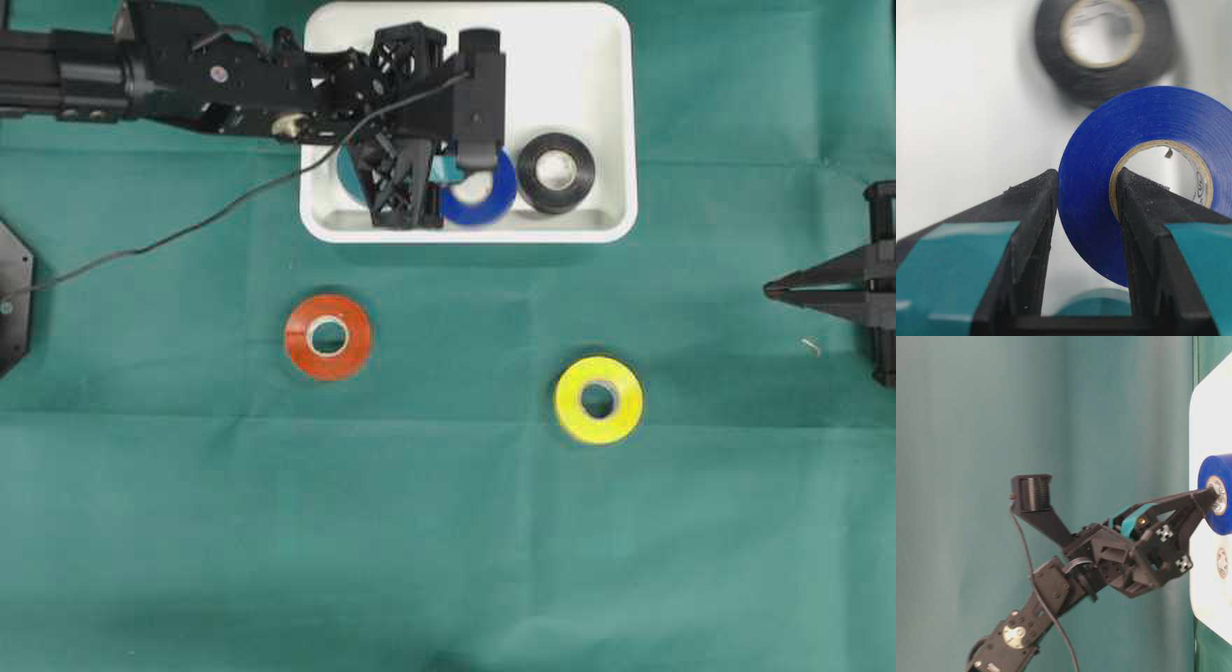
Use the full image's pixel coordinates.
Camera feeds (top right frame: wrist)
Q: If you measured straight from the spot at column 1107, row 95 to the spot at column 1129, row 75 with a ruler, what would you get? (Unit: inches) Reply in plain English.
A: Between the spot at column 1107, row 95 and the spot at column 1129, row 75, the distance is 0.5 inches.
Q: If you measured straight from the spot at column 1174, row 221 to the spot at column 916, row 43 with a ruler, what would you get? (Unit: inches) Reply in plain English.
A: Between the spot at column 1174, row 221 and the spot at column 916, row 43, the distance is 8.3 inches.
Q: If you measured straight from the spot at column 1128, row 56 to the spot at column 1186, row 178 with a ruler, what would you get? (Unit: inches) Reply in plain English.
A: Between the spot at column 1128, row 56 and the spot at column 1186, row 178, the distance is 2.6 inches.
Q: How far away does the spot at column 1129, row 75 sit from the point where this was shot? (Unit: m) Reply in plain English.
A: From where the picture was taken, the spot at column 1129, row 75 is about 0.208 meters away.
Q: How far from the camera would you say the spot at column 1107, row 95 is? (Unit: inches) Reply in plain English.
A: In this image, the depth of the spot at column 1107, row 95 is roughly 8.2 inches.
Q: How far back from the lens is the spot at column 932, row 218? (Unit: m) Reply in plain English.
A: The spot at column 932, row 218 sits 0.244 meters from the camera.
